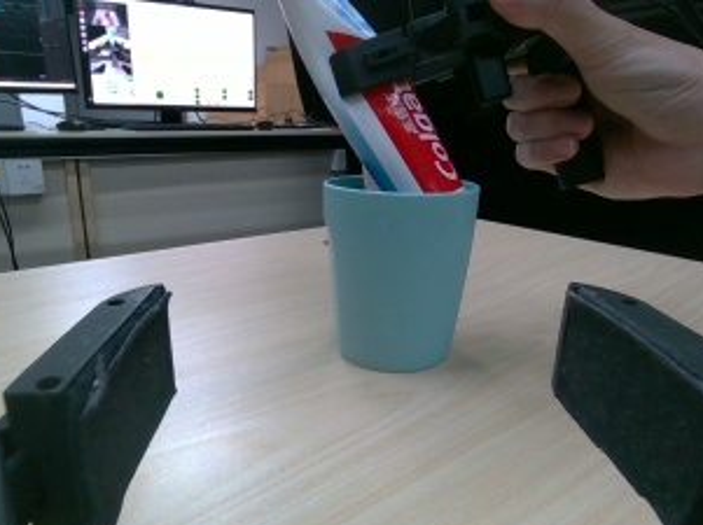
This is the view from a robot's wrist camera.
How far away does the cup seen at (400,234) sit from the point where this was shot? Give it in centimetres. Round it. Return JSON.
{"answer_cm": 25}
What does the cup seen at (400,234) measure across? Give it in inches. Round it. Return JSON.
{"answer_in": 3}
